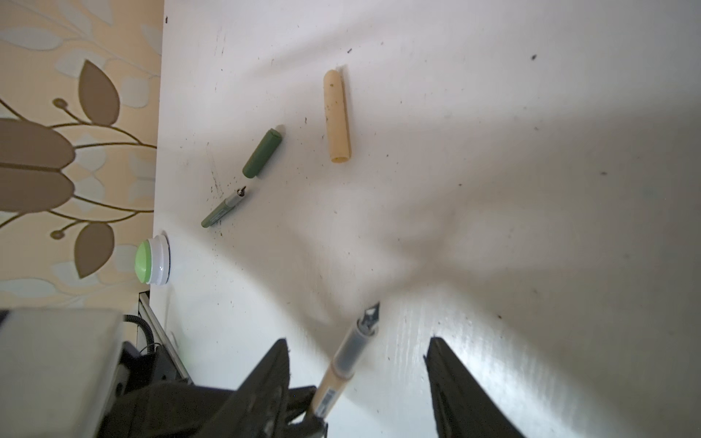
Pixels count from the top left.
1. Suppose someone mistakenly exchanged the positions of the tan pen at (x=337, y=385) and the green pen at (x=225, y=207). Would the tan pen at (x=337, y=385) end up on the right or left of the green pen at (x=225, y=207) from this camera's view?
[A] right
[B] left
[B] left
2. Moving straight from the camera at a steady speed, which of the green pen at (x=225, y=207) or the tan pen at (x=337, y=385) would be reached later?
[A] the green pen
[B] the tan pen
[A] the green pen
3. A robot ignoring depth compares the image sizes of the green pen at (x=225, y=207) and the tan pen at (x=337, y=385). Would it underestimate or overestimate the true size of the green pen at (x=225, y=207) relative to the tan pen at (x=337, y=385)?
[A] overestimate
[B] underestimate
[B] underestimate
